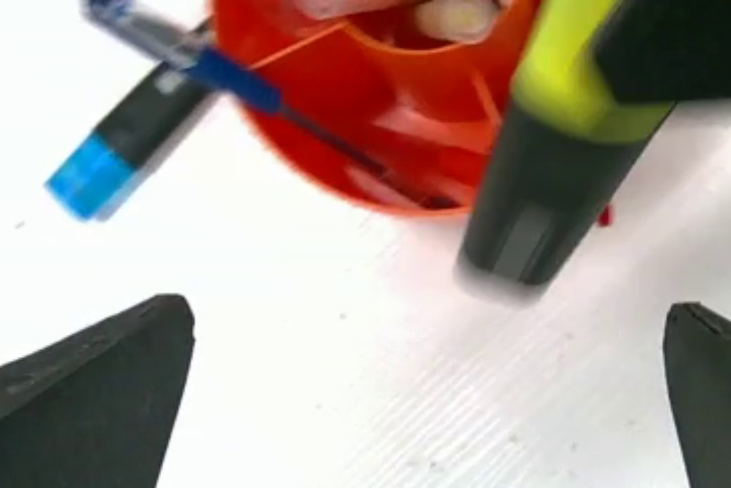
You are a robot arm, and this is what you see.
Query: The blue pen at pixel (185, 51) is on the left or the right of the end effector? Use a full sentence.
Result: In this image, the blue pen at pixel (185, 51) sits on the gripper's left.
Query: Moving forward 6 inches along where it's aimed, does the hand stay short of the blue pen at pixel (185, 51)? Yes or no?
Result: No.
